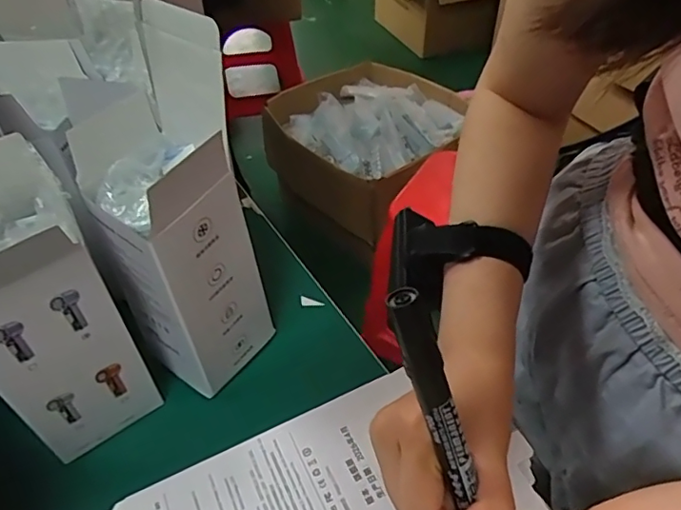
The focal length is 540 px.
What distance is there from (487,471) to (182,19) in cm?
28.0

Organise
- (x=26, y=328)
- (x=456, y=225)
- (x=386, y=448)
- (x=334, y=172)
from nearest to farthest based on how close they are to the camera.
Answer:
(x=386, y=448) → (x=26, y=328) → (x=456, y=225) → (x=334, y=172)

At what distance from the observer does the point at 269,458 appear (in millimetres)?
312

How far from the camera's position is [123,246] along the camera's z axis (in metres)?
0.323

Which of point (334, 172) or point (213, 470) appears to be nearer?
point (213, 470)

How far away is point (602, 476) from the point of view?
353 millimetres

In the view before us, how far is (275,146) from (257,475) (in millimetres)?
1205

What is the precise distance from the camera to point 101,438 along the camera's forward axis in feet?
1.263

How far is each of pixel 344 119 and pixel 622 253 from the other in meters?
1.349

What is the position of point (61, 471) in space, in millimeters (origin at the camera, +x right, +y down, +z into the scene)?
(-185, 144, 377)

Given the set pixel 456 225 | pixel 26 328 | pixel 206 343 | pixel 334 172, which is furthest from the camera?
pixel 334 172

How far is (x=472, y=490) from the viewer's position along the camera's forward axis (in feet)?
0.806

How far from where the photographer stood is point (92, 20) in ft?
1.469

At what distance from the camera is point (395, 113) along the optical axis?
147.0 cm

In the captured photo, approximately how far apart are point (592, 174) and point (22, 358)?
0.383 m

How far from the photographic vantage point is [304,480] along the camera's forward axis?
30.1 centimetres

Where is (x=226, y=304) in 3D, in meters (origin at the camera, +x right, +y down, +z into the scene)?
(-0.077, 0.034, 0.375)

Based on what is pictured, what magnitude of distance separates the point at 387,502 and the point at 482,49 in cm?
263.6

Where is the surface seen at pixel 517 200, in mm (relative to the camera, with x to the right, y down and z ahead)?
(113, -35, 336)

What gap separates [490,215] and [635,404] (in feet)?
0.481

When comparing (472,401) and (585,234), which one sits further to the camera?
(585,234)

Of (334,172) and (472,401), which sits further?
(334,172)

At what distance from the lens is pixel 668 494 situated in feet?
0.749
